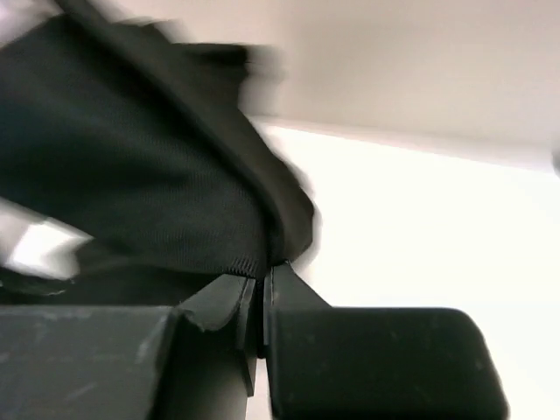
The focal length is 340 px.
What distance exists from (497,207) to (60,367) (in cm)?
60.3

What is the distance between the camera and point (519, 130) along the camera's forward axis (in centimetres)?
56.7

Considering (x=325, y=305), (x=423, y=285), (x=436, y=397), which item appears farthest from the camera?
(x=423, y=285)

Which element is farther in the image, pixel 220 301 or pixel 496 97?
pixel 496 97

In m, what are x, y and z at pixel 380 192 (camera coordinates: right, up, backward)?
(0.169, 0.039, -0.579)

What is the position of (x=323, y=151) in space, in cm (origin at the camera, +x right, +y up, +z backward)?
(8.1, 11.9, -64.3)

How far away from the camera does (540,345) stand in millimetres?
429

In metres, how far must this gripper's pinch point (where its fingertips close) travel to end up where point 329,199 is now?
0.457

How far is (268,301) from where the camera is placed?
8.7cm

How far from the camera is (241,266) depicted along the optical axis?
0.114 meters

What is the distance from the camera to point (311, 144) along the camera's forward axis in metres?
0.656

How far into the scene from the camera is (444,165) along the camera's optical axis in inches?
22.56

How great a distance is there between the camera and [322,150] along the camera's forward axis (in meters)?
0.644

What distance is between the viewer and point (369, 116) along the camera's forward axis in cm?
64.6

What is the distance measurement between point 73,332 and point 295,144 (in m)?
0.650

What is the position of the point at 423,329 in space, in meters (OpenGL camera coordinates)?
(0.014, -0.011, -0.034)

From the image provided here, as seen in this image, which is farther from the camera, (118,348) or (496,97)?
(496,97)

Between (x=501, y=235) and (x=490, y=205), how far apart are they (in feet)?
0.171

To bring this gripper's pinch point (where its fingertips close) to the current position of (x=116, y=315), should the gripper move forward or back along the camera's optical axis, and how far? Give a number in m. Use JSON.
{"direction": "back", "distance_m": 0.115}

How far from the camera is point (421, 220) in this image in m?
0.540

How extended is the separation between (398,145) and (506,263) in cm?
25.7

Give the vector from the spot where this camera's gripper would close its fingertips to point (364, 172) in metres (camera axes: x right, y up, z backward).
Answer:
(0.154, 0.091, -0.453)

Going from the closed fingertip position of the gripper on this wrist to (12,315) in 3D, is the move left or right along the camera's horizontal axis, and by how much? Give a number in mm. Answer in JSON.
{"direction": "left", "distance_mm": 21}

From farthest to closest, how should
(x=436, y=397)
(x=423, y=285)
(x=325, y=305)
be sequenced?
1. (x=423, y=285)
2. (x=325, y=305)
3. (x=436, y=397)

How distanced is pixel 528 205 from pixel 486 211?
0.191 ft

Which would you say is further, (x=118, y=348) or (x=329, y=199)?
(x=329, y=199)

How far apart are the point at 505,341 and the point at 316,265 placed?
0.272 meters
